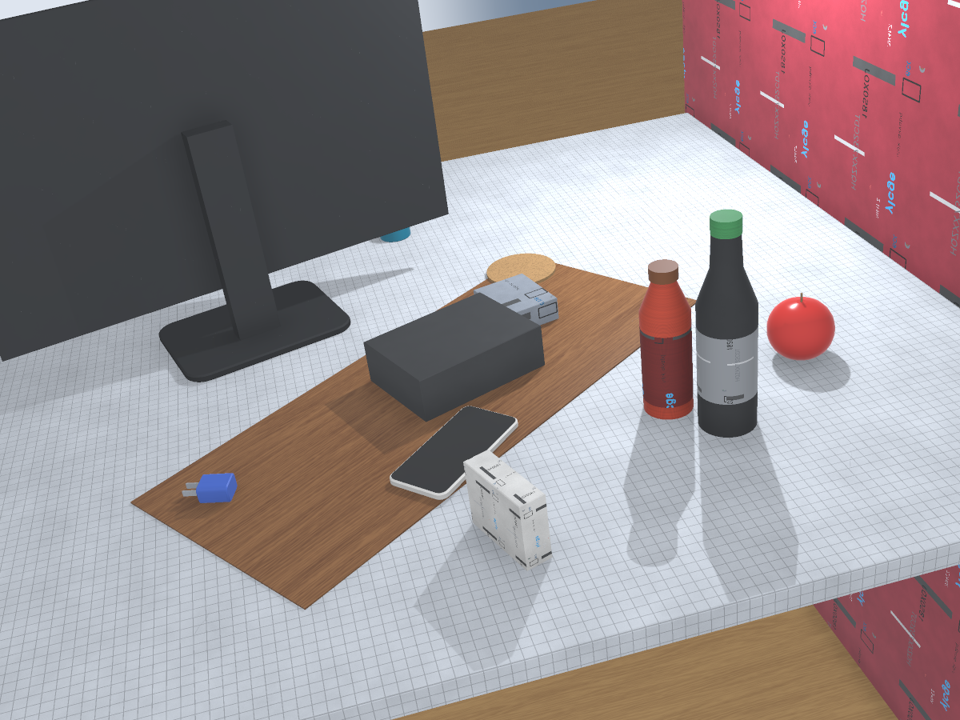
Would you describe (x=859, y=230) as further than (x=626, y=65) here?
No

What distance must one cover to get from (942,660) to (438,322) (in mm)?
843

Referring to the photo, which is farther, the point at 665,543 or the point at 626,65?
the point at 626,65

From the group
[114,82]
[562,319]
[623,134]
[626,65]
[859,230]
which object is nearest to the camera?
[114,82]

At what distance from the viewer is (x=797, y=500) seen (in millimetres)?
1029

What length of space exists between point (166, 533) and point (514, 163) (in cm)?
97.6

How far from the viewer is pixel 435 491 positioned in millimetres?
1090

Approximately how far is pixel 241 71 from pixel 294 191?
16.4 cm

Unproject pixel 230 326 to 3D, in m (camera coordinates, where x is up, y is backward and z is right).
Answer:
(0.043, -1.445, -0.325)

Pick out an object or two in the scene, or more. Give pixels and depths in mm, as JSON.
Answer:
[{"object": "monitor", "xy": [204, 166], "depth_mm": 1295}, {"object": "box", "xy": [508, 510], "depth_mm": 974}]

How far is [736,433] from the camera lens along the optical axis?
1.122m

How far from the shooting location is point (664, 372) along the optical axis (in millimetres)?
1136

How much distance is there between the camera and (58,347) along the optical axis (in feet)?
4.838

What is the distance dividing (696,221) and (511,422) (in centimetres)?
55.1

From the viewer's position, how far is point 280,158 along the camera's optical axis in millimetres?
1365

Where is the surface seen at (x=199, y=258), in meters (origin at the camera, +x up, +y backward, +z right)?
(0.124, -1.366, -0.345)

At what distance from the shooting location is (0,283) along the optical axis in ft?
4.137

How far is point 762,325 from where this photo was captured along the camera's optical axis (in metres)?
1.308
